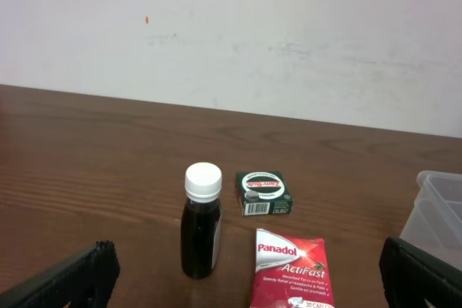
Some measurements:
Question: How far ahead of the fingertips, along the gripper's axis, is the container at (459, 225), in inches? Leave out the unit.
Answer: 4.2

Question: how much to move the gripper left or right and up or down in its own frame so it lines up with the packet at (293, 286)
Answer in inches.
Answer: 1.7 to the right and 5.1 down

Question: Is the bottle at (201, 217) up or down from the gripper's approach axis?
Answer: down

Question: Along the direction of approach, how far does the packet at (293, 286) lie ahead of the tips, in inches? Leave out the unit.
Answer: 3.5

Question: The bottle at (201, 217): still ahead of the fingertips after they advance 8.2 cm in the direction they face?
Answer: yes

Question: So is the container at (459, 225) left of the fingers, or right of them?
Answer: right

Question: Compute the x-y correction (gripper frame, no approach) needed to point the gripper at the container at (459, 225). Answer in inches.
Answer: 7.1 to the right and 3.2 down

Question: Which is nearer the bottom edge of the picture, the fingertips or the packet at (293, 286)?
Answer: the packet at (293, 286)

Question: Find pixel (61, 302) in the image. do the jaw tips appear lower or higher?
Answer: higher

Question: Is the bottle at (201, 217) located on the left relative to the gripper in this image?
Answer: yes

